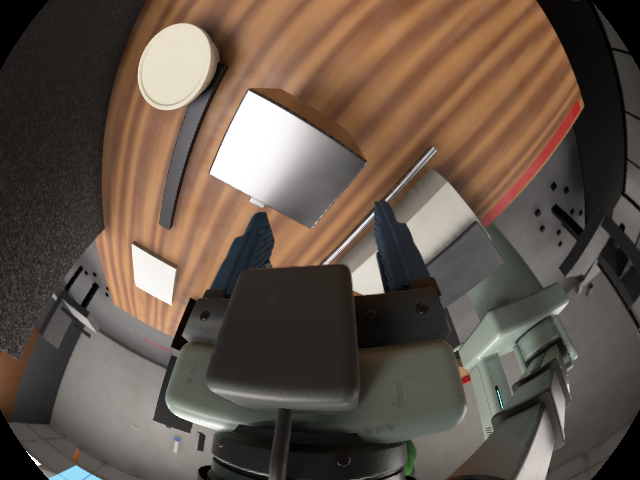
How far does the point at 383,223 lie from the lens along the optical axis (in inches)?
4.84

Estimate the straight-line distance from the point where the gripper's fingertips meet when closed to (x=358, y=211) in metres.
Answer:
0.167

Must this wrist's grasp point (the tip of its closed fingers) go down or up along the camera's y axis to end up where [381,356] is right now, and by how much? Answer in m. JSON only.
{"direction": "down", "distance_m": 0.046}

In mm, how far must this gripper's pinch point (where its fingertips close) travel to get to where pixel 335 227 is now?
175

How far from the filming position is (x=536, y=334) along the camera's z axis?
1.167ft

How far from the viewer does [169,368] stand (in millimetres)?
2544

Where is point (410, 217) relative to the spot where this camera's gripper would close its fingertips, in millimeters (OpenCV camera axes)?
(115, -16, 105)

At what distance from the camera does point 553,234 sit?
124.4 cm

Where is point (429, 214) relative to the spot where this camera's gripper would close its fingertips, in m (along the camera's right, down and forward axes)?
(0.140, -0.020, 0.098)

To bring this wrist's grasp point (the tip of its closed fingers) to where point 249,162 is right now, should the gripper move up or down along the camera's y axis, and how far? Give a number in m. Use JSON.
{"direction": "up", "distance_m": 0.032}

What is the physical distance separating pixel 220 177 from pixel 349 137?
3.92 inches

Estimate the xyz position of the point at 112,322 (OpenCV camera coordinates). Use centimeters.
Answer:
(-387.6, 154.1, 254.5)

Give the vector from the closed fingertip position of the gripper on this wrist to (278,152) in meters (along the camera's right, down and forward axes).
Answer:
(-0.024, -0.036, -0.043)

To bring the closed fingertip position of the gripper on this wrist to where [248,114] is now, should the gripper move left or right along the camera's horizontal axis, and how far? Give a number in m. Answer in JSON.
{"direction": "left", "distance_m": 0.039}

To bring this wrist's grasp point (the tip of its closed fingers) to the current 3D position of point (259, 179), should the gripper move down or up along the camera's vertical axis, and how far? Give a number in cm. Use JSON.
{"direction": "up", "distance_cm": 2.4}

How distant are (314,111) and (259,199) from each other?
3.54 inches

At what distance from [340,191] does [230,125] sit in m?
0.076

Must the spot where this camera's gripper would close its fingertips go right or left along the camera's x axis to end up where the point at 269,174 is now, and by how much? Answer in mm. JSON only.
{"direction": "left", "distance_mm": 31}

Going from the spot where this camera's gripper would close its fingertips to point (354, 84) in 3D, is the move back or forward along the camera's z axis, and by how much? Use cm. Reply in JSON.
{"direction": "forward", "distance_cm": 4.6}

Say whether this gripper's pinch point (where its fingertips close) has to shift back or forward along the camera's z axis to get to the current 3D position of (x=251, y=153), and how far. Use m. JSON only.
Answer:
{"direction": "back", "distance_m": 0.044}
